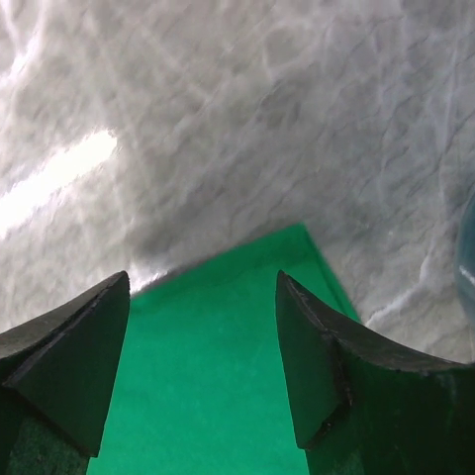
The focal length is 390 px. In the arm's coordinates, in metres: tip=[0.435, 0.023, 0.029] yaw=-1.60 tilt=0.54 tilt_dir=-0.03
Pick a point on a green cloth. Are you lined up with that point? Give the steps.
Green cloth: at (199, 408)
Where the gripper would land: (202, 266)
Offset right in the image ≈ -0.002 m
Offset up in the image ≈ -0.077 m
Image right, in the arm's axes = (cos(yaw), sin(yaw)) = (cos(-1.60), sin(-1.60)) = (-0.029, -1.000)
Image up, in the arm's axes = (-sin(yaw), cos(yaw)) = (1.000, -0.029)
Move = offset right × image right + offset up × image up = -0.002 × (-0.029, -1.000) + (-0.077) × (1.000, -0.029) = (-0.077, 0.004) m
New position = tip + move = (0.435, 0.023) + (-0.077, 0.004) = (0.358, 0.027) m
Distance to move = √((-0.077)² + 0.004²) = 0.077 m
Lined up (within 0.02 m)? 0.077 ≥ 0.02, so no
